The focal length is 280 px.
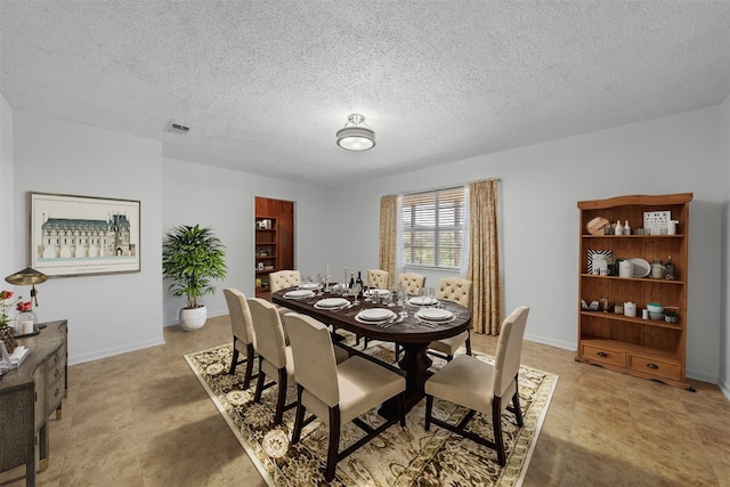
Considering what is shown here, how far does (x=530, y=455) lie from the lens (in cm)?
182

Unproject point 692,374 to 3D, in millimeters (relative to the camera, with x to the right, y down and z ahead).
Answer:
(3324, 1330, 2820)

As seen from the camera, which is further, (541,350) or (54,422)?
(541,350)

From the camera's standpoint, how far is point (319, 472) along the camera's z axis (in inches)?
65.9

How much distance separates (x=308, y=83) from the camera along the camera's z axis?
230cm

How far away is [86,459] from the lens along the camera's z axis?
180 cm

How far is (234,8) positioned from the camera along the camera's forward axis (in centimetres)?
158

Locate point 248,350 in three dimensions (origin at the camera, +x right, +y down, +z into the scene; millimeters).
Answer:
(-1075, 986, 2559)

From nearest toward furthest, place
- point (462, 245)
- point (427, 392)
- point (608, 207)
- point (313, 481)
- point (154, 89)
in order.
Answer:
1. point (313, 481)
2. point (427, 392)
3. point (154, 89)
4. point (608, 207)
5. point (462, 245)

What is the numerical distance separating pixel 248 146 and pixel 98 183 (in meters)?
1.73

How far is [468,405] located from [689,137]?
3.56 m

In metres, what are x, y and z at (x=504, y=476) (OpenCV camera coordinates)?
(0.83, 1.39, 1.66)

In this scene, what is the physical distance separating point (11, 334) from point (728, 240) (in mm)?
5721

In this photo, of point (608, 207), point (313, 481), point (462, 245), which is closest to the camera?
point (313, 481)

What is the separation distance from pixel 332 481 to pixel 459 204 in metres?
4.05

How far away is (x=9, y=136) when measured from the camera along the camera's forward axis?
107 inches

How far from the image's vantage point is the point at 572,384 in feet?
8.85

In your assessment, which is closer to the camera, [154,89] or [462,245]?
[154,89]

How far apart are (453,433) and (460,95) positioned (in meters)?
2.76

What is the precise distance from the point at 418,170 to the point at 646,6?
365 centimetres

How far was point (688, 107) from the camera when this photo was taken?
9.01 feet

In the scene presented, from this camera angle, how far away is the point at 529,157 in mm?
3852

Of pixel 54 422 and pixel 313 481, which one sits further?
pixel 54 422
